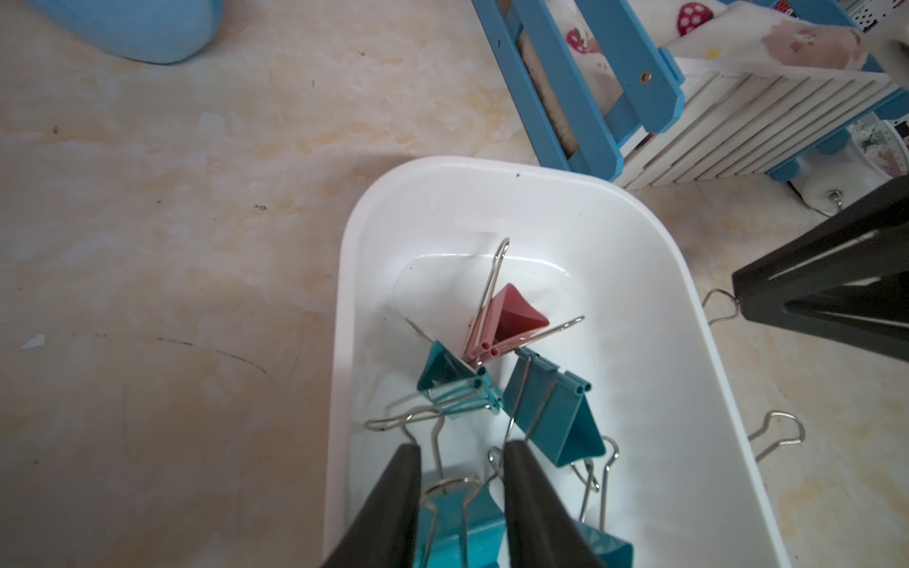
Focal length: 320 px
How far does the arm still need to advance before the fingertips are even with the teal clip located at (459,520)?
approx. 1.1 centimeters

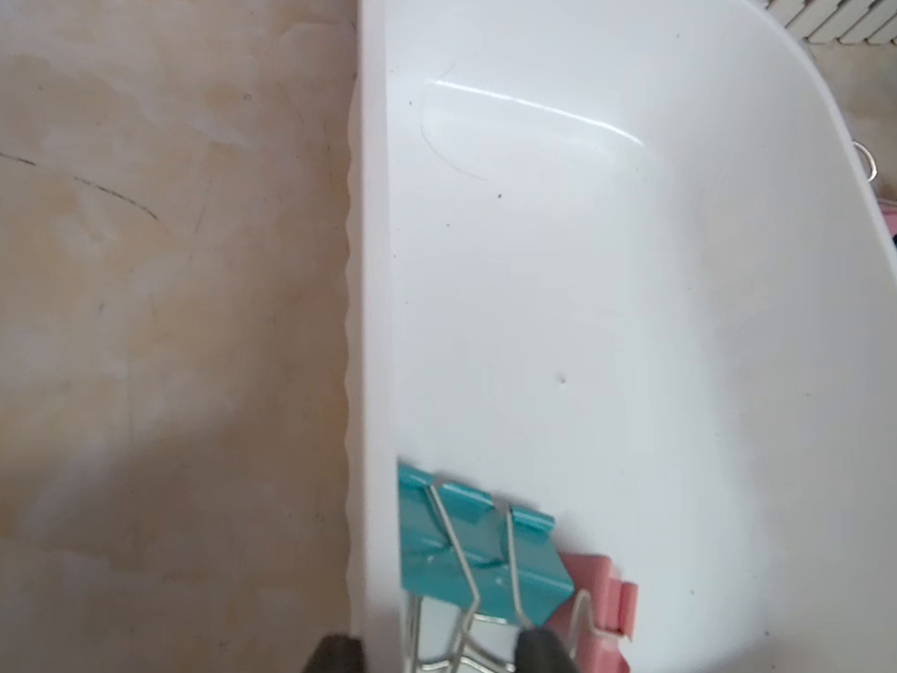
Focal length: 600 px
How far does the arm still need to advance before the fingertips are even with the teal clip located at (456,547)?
approx. 4.8 centimeters

